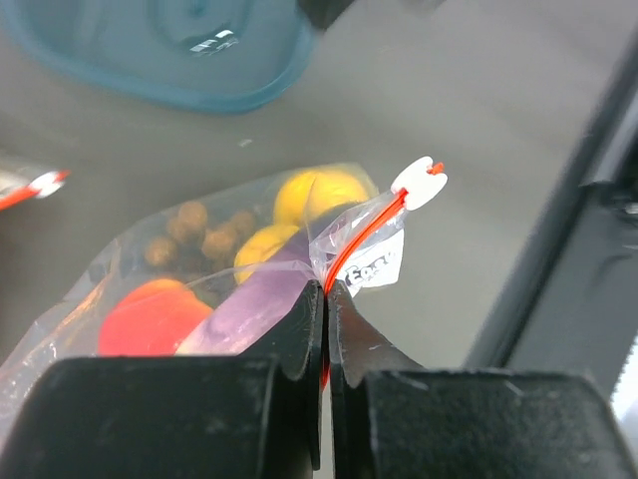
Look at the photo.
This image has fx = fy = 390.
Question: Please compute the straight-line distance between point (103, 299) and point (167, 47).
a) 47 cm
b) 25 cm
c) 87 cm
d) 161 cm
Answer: b

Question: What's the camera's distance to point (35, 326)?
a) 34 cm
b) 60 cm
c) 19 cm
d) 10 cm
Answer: a

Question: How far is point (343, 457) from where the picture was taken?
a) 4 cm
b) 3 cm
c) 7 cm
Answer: c

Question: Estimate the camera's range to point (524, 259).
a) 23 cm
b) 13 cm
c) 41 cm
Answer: c

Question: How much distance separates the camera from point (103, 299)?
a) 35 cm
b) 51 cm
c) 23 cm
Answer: a

